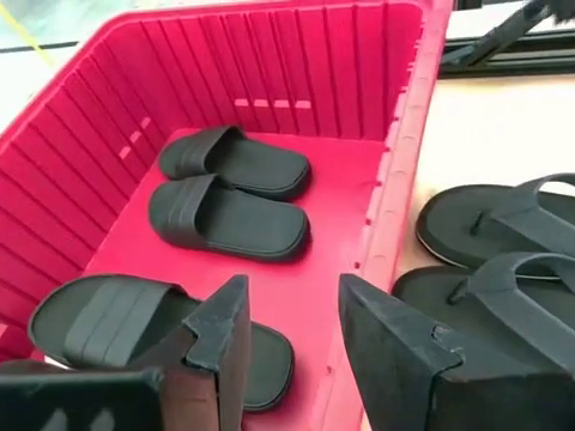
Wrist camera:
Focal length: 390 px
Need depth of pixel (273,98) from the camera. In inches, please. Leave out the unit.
20.6
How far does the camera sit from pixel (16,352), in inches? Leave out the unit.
17.5
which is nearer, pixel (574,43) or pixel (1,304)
pixel (1,304)
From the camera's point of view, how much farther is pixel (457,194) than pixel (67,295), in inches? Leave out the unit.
3.2
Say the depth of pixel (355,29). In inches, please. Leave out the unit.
16.4
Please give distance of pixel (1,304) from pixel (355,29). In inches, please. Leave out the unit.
19.8
